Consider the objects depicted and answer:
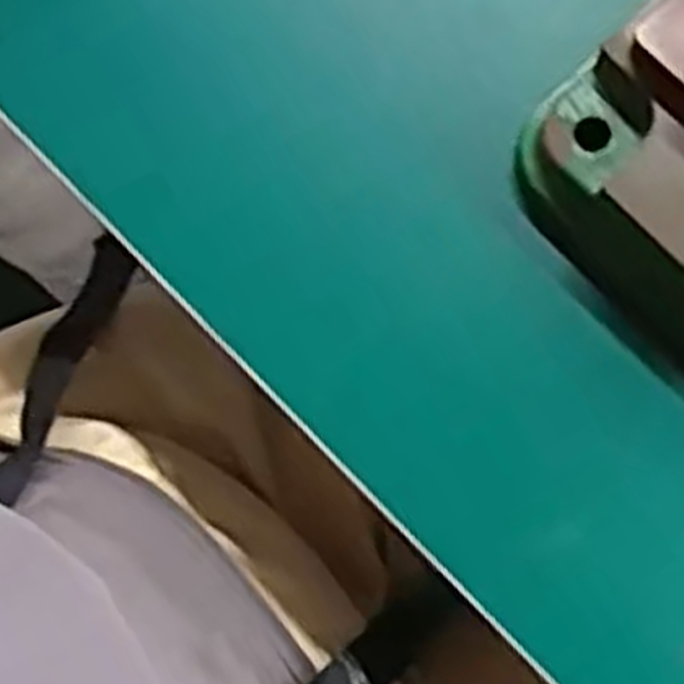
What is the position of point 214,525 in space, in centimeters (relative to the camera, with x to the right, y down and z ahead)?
(-5.4, 7.8, 52.3)

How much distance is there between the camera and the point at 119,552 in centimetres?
46.8

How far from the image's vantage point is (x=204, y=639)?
17.95 inches

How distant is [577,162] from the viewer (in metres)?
0.412

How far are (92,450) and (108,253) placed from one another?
0.453 ft

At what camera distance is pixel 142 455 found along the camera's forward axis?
1.718ft

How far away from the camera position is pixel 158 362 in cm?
58.3

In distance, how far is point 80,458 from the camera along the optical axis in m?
0.511

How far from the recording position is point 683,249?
1.302 feet

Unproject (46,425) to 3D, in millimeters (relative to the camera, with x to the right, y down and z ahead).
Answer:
(-119, 34, 509)

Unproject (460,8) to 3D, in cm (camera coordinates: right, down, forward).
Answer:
(4.6, -13.0, 47.4)

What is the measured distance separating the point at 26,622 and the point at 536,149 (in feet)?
0.774

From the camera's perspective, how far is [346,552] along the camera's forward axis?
562 mm

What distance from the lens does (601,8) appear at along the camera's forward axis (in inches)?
18.40

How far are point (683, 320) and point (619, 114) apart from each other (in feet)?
0.243
